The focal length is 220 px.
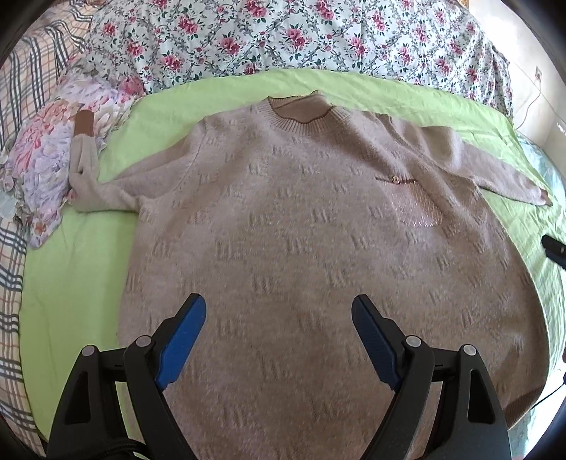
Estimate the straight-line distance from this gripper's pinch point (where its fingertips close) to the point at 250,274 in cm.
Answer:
6.2

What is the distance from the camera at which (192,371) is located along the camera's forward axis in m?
0.14

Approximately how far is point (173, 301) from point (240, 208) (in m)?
0.12

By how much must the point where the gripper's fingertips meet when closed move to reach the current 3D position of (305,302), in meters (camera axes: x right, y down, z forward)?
(0.021, 0.018, 0.042)

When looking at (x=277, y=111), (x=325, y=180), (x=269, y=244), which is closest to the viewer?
(x=269, y=244)

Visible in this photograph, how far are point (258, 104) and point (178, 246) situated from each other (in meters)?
0.30

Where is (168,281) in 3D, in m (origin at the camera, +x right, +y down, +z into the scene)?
(-0.102, 0.040, 0.180)

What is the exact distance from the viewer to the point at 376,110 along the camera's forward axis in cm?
35.9

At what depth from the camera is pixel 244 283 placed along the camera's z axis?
0.18 m

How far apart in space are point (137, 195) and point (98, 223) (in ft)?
0.26

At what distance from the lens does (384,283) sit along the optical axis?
0.589 feet

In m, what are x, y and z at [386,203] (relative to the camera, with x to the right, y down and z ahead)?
(0.126, -0.040, 0.232)

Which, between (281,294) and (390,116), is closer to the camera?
(281,294)

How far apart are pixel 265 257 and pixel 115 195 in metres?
0.23

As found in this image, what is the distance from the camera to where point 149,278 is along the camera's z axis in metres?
0.18

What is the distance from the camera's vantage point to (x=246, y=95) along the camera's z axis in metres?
0.38

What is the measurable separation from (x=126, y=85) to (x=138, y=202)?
1.528 ft

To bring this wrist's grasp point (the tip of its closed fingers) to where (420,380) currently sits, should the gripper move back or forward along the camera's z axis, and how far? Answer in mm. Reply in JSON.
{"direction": "back", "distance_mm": 83}

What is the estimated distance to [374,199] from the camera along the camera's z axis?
9.27 inches

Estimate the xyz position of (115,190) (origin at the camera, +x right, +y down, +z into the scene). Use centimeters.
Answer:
(-22.5, -6.5, 23.2)

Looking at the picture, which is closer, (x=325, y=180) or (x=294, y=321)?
(x=294, y=321)

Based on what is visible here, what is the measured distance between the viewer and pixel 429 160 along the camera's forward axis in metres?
0.28

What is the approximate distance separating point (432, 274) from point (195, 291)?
0.23 m

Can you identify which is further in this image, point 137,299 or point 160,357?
point 137,299

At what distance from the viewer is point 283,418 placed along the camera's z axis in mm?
117

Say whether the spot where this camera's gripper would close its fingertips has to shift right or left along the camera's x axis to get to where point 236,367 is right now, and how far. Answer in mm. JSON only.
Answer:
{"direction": "left", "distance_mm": 32}

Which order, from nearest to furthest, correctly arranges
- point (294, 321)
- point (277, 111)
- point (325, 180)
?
point (294, 321), point (325, 180), point (277, 111)
